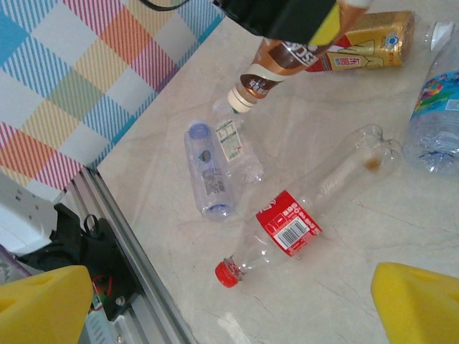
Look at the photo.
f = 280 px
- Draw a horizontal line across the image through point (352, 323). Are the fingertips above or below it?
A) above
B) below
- A
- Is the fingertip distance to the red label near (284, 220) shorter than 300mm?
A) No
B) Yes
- B
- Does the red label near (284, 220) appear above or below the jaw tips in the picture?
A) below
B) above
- B
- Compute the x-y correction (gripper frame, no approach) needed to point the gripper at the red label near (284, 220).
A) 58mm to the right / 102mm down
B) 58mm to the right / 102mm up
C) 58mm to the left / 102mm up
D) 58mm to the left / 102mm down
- A
